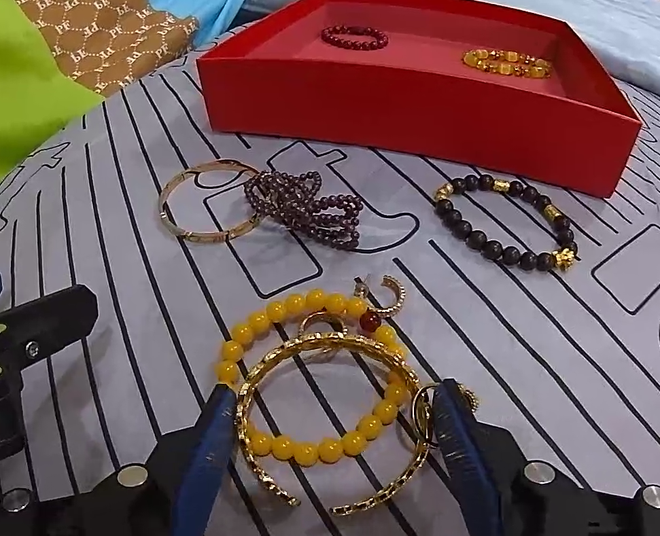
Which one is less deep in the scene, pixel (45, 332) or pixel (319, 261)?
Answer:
pixel (45, 332)
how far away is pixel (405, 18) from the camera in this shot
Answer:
36.1 centimetres
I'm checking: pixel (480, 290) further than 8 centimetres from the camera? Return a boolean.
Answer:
true
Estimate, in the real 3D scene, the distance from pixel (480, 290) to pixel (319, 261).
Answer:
6.6 centimetres
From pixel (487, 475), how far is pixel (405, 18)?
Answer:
41.0 centimetres
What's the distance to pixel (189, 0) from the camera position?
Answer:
40.8 centimetres
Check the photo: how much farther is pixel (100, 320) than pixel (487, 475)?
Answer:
8.3 centimetres
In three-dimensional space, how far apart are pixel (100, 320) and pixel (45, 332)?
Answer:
5.1 centimetres
